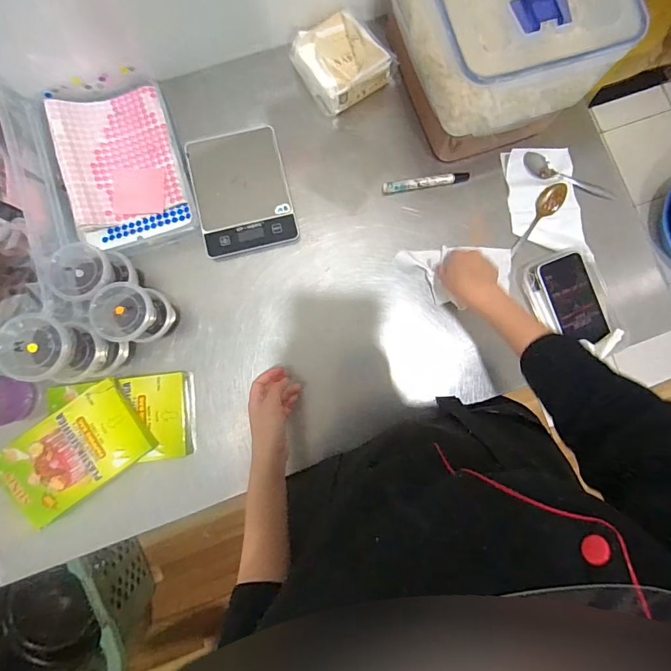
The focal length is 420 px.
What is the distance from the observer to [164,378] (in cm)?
66.1

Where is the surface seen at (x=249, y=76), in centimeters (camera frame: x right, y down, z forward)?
(-14.2, -43.8, 67.7)

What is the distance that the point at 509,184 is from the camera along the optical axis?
66.1 cm

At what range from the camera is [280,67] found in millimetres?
680

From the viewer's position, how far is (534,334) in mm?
471

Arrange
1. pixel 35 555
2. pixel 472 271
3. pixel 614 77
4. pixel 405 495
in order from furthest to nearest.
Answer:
pixel 614 77, pixel 35 555, pixel 472 271, pixel 405 495

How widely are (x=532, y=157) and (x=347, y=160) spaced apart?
1.000ft

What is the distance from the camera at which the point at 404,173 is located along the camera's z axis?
2.232ft

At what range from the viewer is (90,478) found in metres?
0.628

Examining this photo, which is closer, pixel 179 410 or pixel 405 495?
pixel 405 495

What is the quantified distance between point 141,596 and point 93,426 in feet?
3.118

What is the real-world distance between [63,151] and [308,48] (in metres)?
0.412

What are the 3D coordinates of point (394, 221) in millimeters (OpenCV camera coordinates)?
(100, -192, 675)

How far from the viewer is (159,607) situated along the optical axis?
54.83 inches

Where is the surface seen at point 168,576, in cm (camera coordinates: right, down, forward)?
(-50.5, 72.6, 142.1)

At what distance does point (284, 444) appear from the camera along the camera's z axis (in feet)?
1.762

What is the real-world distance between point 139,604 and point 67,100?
51.59 inches

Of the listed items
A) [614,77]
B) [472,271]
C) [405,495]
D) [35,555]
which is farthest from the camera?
[614,77]

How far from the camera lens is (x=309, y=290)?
0.669 meters

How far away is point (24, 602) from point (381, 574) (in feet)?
4.305

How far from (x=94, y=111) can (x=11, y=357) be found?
42.3cm

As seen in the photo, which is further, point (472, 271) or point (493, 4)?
point (472, 271)
